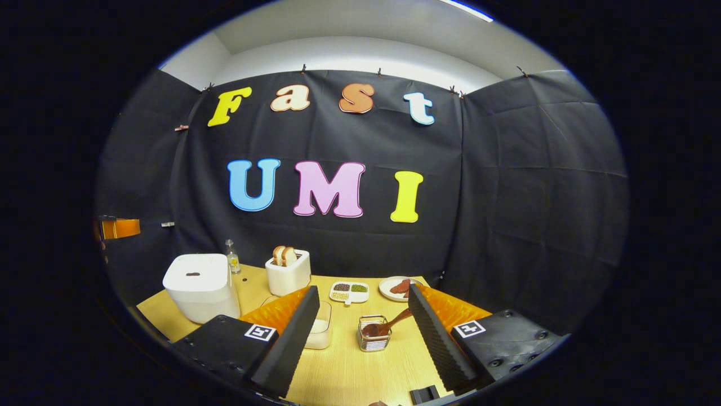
Query: Compute the depth of pixel (472, 179) in camera coordinates. Use m. Leave out the unit.
Result: 0.941
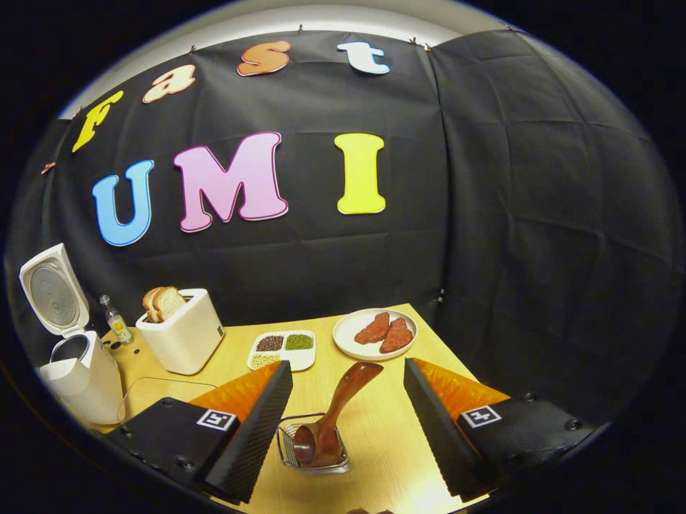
Query: Compute the depth of the wooden spoon at pixel (335, 411) in camera coordinates. Use m. Leave out the unit.
Result: 0.191
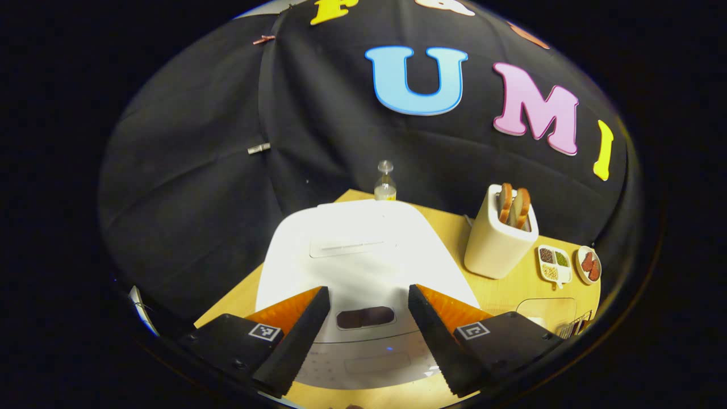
Query: Compute the depth of the white toaster at pixel (498, 238) in camera coordinates. Use m. Leave out the unit.
Result: 0.267
